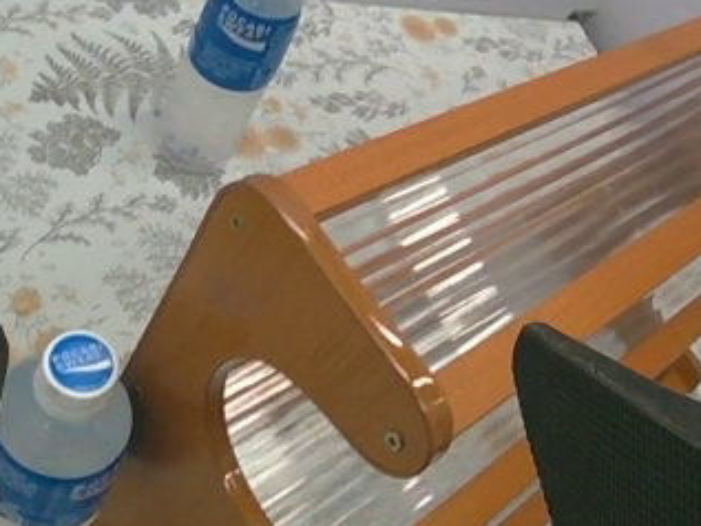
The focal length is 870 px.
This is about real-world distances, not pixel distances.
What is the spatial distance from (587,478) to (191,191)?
567 millimetres

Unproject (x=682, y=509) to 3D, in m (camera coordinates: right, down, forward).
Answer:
(0.034, 0.025, 0.094)

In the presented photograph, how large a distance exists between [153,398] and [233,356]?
0.245 ft

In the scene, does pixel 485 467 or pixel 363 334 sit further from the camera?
pixel 485 467

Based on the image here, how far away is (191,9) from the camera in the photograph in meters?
0.774

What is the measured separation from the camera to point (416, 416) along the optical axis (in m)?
0.256

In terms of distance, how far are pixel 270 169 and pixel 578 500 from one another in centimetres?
60.4

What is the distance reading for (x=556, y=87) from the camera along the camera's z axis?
0.402 m

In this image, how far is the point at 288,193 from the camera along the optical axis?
10.92 inches

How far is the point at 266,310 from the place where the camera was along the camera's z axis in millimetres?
292

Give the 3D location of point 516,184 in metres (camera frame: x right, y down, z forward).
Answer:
(0.067, -0.032, 0.361)

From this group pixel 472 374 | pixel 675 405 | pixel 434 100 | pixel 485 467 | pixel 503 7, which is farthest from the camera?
pixel 503 7

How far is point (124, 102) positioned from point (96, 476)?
15.80 inches

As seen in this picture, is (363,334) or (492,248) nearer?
(363,334)

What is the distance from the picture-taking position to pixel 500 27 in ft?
3.207

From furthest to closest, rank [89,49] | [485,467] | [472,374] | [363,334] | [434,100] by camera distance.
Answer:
[434,100], [89,49], [485,467], [472,374], [363,334]

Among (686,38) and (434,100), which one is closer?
(686,38)

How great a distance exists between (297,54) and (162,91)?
0.156 meters

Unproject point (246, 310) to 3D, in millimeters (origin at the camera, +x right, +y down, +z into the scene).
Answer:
(-36, 16, 299)

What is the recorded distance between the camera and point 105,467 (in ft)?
1.151

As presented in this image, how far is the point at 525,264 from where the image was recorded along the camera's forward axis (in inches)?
13.19

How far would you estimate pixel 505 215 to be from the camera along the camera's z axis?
1.137ft

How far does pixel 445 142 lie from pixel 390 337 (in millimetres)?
114
